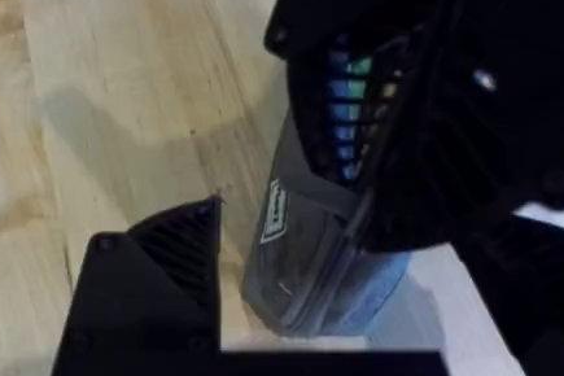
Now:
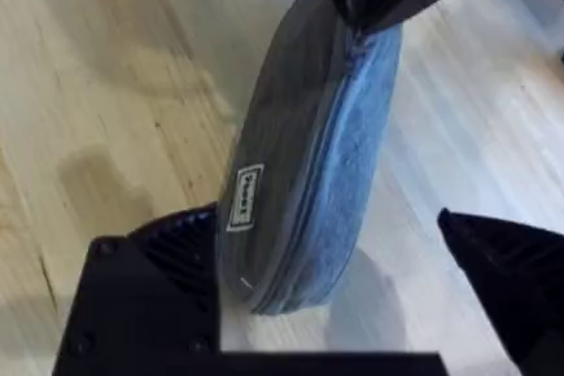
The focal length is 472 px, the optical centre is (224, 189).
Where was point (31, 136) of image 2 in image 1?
[73, 134]
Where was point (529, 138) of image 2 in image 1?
out of view
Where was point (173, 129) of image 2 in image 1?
[207, 137]
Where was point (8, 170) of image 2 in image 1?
[48, 163]
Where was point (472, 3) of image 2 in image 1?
hidden
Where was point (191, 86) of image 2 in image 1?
[230, 98]
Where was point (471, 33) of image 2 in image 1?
hidden
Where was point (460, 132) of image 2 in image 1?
hidden
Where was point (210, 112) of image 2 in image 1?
[246, 123]
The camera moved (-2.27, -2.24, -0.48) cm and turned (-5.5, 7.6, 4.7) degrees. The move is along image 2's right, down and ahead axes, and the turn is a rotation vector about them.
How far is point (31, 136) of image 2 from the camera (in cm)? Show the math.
Same point in image 1: (73, 134)
Lens distortion: small
Corrected for the turn = (73, 134) rotated by (5.5, -7.6, -4.7) degrees = (-9, 99)
Disparity in x = -9 − 31 = -40 px
Pixels from centre = -9 − 224 = -233 px
Depth = (focal length × move right − pixels from centre × move ahead) / disparity = (472 × (-2.27) − (-233) × (-0.48)) / (-40) = (-1071.44 − 111.84) / (-40) = -1183.28 / (-40) = 29.6 cm
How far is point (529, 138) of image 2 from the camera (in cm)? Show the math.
Same point in image 1: out of view, so can't triangulate
Depth ≈ 34.5 cm
